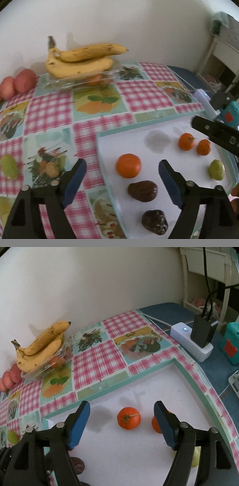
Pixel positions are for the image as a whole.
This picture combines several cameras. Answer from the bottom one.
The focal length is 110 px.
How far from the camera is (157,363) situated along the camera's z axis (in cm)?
22.0

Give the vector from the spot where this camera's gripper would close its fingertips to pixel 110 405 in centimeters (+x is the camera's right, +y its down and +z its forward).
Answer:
(-2.0, 2.6, 6.8)

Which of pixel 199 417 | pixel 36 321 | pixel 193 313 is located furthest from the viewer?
pixel 193 313

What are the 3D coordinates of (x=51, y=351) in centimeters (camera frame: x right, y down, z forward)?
(-18.1, -4.1, 25.9)

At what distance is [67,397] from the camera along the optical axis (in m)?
0.222

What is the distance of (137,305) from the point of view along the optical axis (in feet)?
1.268

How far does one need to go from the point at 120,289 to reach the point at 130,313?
100mm

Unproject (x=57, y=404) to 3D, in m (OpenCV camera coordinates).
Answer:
(-0.143, 0.085, 0.218)

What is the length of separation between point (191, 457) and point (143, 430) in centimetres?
13.3

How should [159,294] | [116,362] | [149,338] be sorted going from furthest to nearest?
[159,294]
[149,338]
[116,362]

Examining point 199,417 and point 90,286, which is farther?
point 90,286

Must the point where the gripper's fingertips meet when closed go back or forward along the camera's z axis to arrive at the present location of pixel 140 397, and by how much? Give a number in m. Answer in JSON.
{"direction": "forward", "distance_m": 0.064}

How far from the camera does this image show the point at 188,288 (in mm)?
330

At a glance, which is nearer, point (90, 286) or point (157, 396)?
point (157, 396)

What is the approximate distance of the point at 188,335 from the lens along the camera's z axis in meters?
0.223

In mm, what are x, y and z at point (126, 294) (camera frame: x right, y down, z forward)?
(25, -261, 349)

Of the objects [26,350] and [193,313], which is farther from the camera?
[193,313]

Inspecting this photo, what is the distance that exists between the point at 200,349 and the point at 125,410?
198 millimetres

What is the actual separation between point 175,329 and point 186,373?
0.429ft

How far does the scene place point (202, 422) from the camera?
0.441 feet

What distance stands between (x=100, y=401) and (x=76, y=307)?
317 mm

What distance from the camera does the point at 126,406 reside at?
0.187 meters

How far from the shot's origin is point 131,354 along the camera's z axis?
9.78 inches

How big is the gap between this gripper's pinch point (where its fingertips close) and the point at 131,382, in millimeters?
74

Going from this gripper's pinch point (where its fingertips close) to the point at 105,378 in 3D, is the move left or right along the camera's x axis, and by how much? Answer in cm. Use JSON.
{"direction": "left", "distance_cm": 3.2}

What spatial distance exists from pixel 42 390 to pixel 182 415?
1.110 feet

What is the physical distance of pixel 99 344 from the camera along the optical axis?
314 millimetres
